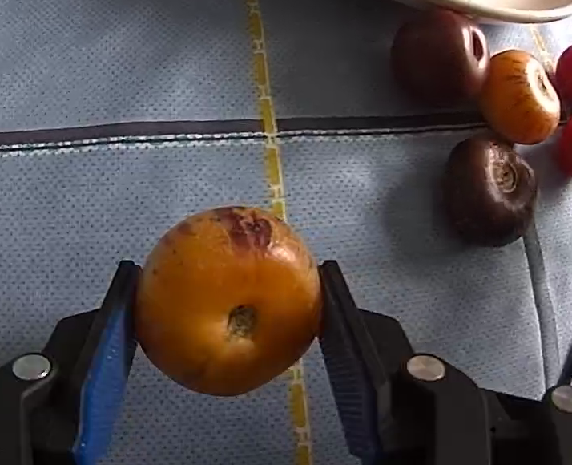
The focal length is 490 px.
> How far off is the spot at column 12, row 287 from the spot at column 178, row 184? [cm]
6.7
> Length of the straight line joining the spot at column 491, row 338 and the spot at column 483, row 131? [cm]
8.8
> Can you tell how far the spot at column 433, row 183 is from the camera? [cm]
18.8
